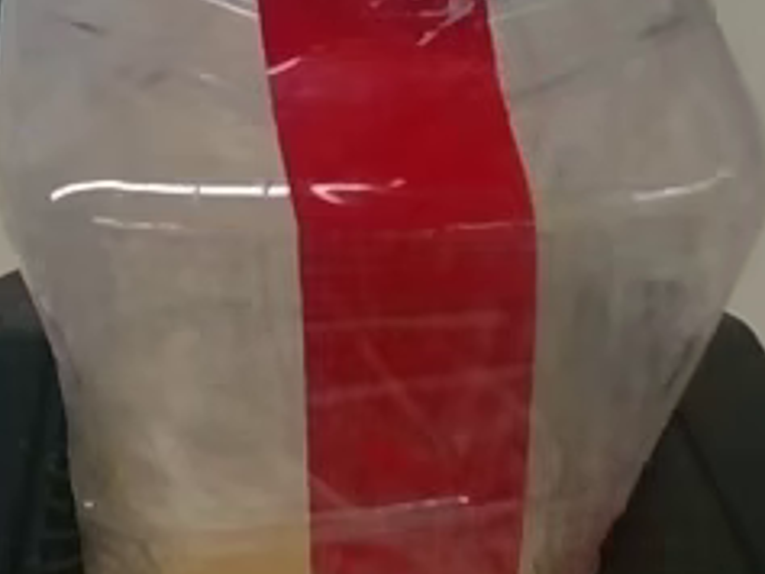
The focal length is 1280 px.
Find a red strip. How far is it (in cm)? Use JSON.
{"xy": [398, 143], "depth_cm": 6.7}
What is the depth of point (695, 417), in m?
0.067
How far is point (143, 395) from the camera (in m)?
0.068
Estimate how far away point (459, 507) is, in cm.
6.7
